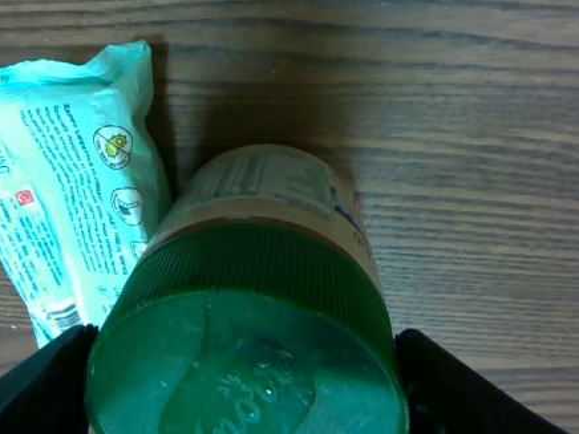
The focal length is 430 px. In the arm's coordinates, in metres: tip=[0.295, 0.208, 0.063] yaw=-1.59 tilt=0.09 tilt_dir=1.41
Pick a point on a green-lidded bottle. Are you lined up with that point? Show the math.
Green-lidded bottle: pixel (243, 348)
Going straight down, the gripper lands at: (249, 351)
Error right in the picture: about 0.001 m
Error up in the picture: about 0.012 m
Picture right, in the arm's axes = (cos(yaw), sin(yaw)) = (cos(-1.59), sin(-1.59)) = (-0.019, -1.000)
Picture up, in the arm's axes = (-sin(yaw), cos(yaw)) = (1.000, -0.019)
Move = error right * picture right + error up * picture up = 0.001 * (-0.019, -1.000) + 0.012 * (1.000, -0.019) = (0.012, -0.001) m
Goal = tip + move = (0.295, 0.208) + (0.012, -0.001) = (0.307, 0.207) m
Length of the move = sqrt(0.012^2 + (-0.001)^2) = 0.012 m
Lined up (within 0.02 m)? 0.012 < 0.02, so yes
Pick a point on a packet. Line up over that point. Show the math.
Packet: pixel (36, 121)
Going straight down, the gripper lands at: (249, 351)
Error right in the picture: about -0.066 m
Error up in the picture: about 0.039 m
Picture right, in the arm's axes = (cos(yaw), sin(yaw)) = (cos(-1.59), sin(-1.59)) = (-0.019, -1.000)
Picture up, in the arm's axes = (-sin(yaw), cos(yaw)) = (1.000, -0.019)
Move = error right * picture right + error up * picture up = -0.066 * (-0.019, -1.000) + 0.039 * (1.000, -0.019) = (0.040, 0.065) m
Goal = tip + move = (0.295, 0.208) + (0.040, 0.065) = (0.335, 0.273) m
Length of the move = sqrt(0.040^2 + 0.065^2) = 0.076 m
Lined up before moving (within 0.02 m)? 0.076 >= 0.02, so no
